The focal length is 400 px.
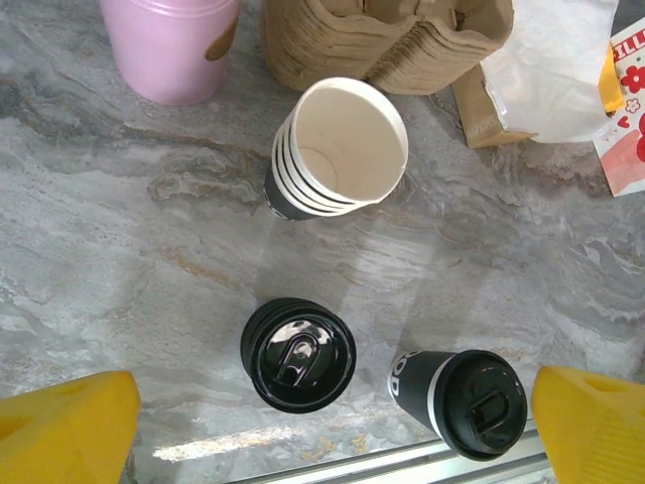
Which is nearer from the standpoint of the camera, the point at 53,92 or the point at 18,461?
the point at 18,461

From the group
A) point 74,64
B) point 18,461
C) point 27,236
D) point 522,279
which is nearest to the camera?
point 18,461

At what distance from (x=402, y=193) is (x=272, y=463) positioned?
0.317m

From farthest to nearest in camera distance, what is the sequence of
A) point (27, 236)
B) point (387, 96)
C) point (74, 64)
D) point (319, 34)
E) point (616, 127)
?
point (616, 127), point (387, 96), point (74, 64), point (27, 236), point (319, 34)

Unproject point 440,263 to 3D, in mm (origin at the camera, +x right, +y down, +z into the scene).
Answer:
(135, 25, 471)

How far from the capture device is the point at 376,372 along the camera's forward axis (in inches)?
16.78

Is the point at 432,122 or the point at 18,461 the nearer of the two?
the point at 18,461

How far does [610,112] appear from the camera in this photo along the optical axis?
526 millimetres

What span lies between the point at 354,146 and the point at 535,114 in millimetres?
295

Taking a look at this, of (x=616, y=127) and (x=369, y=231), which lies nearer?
(x=369, y=231)

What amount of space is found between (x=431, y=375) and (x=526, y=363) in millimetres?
224

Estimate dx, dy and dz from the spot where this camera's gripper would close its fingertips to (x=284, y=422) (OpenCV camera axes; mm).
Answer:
(-43, 142, 294)

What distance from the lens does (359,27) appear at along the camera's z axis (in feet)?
0.983

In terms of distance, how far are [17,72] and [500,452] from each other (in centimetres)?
52.3

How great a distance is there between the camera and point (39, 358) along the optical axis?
1.069ft

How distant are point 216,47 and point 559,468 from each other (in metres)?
0.342

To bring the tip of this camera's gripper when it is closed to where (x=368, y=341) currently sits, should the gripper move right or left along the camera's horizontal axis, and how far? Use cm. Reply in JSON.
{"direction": "right", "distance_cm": 4.3}

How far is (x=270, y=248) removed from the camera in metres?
0.403

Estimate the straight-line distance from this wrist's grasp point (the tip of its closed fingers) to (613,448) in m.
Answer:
0.054

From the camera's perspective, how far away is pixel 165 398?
354mm

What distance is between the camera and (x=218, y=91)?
404 mm

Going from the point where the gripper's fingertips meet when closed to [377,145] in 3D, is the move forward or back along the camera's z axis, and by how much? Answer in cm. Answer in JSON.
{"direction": "forward", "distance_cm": 21.8}

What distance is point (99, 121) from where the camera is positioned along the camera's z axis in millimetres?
363

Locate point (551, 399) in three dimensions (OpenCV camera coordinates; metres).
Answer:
(0.049, 0.034, 0.086)

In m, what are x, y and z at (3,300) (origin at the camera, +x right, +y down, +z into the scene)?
(-0.267, 0.048, 0.322)

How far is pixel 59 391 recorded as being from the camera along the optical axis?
0.080m

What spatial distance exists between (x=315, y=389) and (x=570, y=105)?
47.5cm
